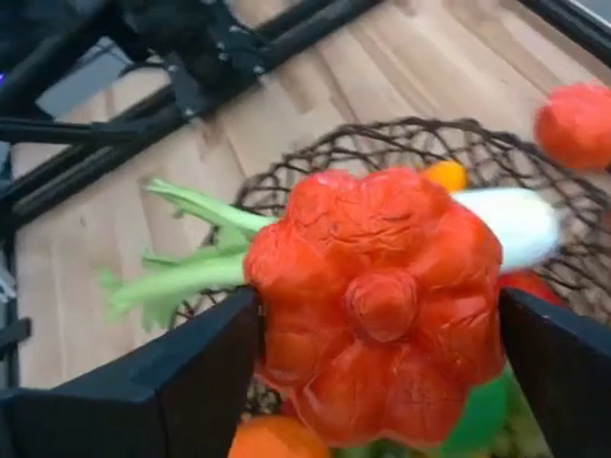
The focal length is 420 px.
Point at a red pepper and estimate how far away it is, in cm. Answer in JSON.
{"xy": [379, 305], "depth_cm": 9.3}
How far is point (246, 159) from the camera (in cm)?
50.3
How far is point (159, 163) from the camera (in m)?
0.54
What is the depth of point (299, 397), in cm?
10.1
